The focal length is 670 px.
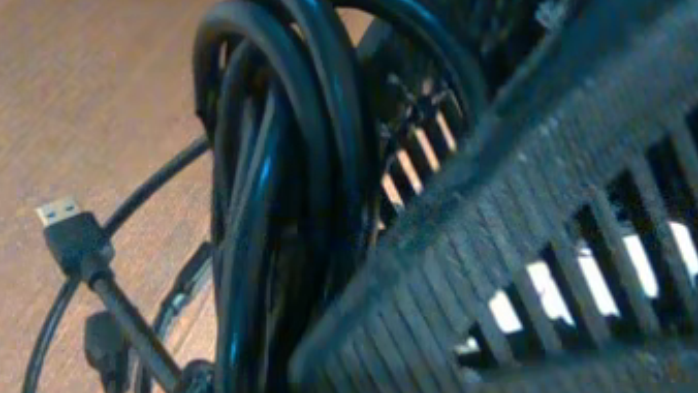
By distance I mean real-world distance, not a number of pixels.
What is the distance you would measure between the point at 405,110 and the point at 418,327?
53mm

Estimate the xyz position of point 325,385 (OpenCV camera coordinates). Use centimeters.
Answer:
(-0.3, 1.8, 6.7)

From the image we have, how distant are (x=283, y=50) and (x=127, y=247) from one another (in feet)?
1.286

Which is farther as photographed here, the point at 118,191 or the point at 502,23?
the point at 118,191

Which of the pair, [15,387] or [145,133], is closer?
[15,387]

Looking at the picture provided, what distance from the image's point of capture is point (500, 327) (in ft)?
0.229

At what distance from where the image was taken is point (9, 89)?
19.39 inches

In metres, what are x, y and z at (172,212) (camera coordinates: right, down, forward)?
(-0.127, 0.011, 0.473)

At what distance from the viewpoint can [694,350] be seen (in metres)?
0.071

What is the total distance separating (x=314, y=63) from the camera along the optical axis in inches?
3.40

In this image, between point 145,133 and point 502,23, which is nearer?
point 502,23

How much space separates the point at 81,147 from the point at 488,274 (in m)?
0.471

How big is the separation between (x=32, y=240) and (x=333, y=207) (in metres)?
0.401

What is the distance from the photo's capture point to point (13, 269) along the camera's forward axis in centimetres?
41.3

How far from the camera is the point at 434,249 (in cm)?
6.3

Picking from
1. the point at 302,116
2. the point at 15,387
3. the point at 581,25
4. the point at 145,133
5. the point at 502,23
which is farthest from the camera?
the point at 145,133

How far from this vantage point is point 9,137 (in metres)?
0.468

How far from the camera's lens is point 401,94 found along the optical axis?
111 millimetres

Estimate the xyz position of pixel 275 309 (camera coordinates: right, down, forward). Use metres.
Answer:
(-0.010, 0.015, 0.088)

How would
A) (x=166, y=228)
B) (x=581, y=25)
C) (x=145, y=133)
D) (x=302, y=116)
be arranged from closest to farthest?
1. (x=581, y=25)
2. (x=302, y=116)
3. (x=166, y=228)
4. (x=145, y=133)

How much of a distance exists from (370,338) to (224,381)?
2.6 cm

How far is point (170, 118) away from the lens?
0.523 metres

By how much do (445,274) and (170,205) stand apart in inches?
17.09
